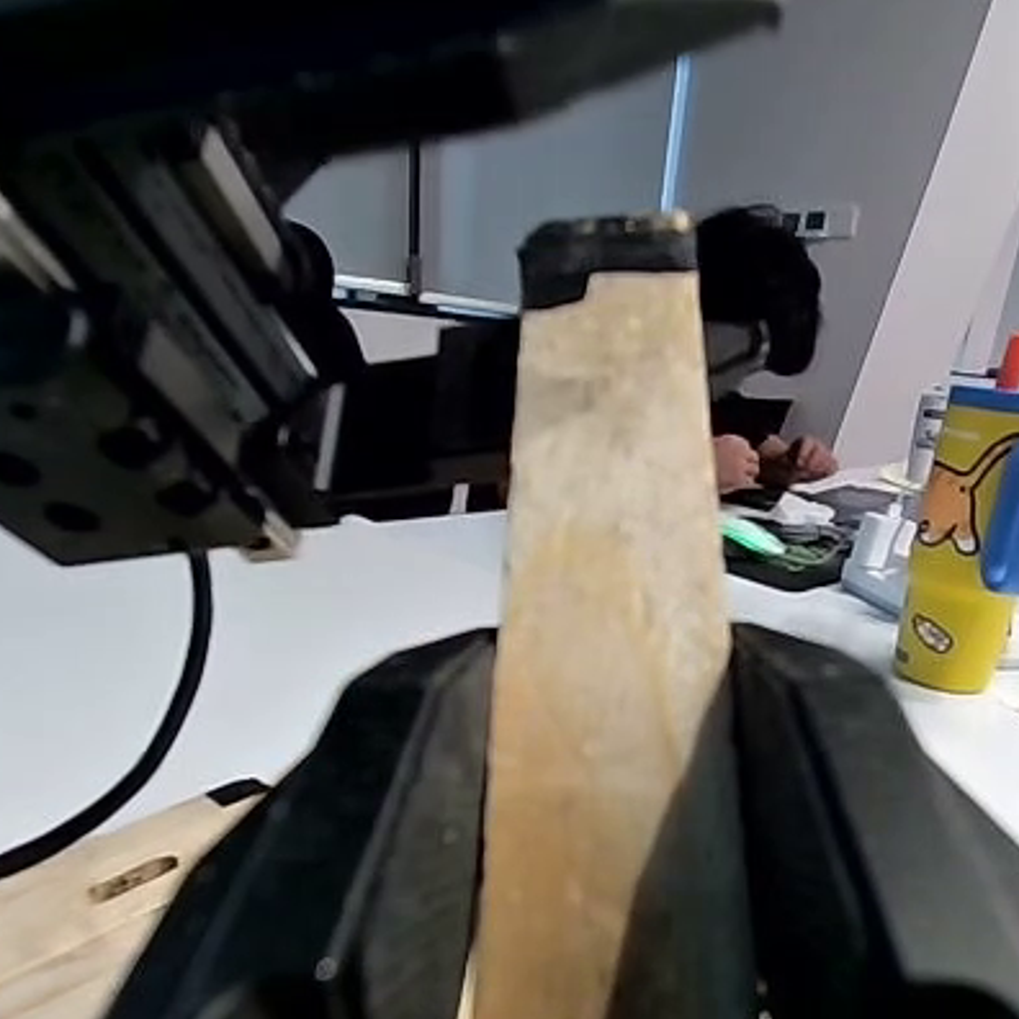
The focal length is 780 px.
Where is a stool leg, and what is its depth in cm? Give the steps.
Pixel: (603, 616)
Edge pixels: (497, 636), (729, 636)
Span in pixels = 729 - 497 = 232 px
Physical span ~ 2.6 cm
Depth = focal length * physical span / span in pixels = 780 * 2.6 / 232 = 8.7 cm
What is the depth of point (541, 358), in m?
0.111
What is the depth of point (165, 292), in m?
0.126
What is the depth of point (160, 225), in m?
0.123
